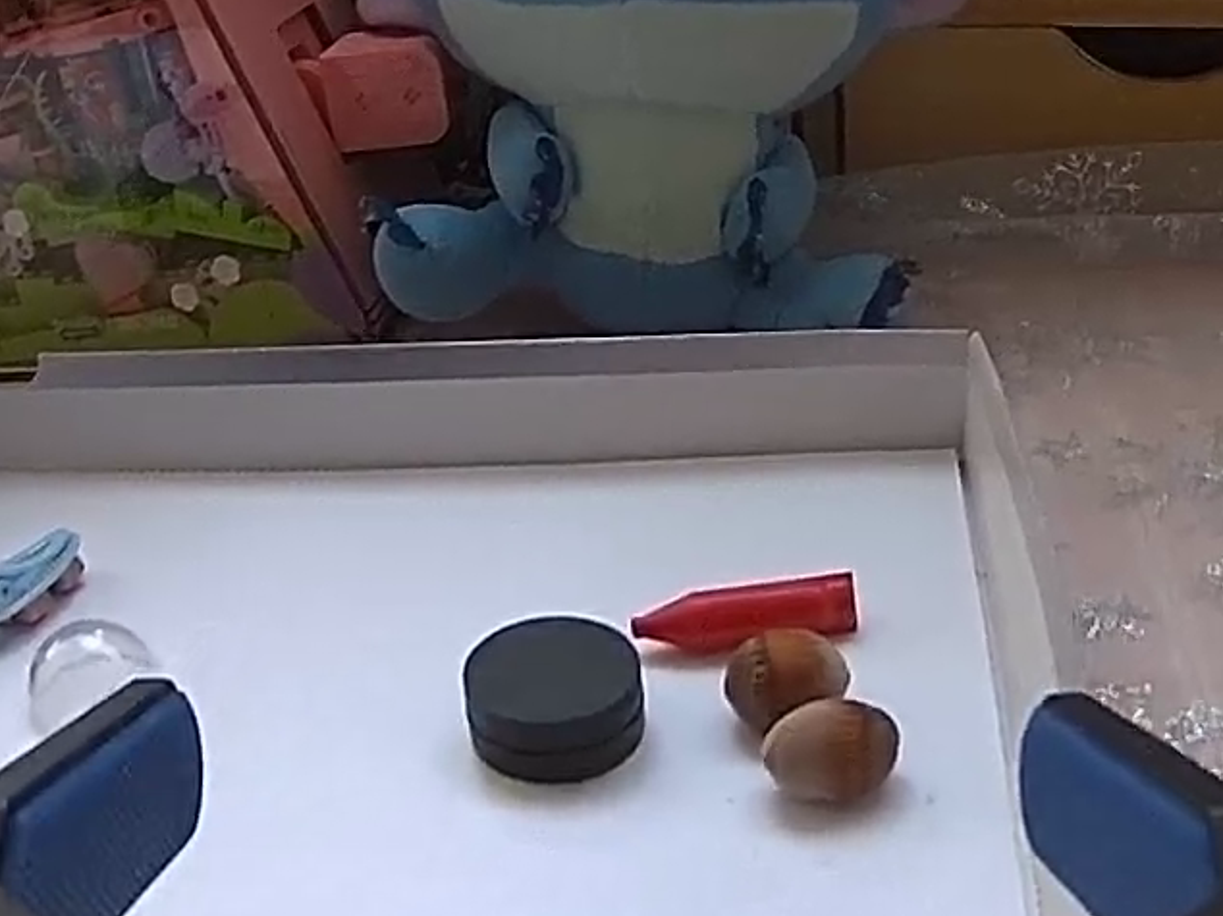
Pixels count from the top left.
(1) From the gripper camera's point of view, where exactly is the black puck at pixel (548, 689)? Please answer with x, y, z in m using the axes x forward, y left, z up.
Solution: (0.257, 0.014, -0.061)
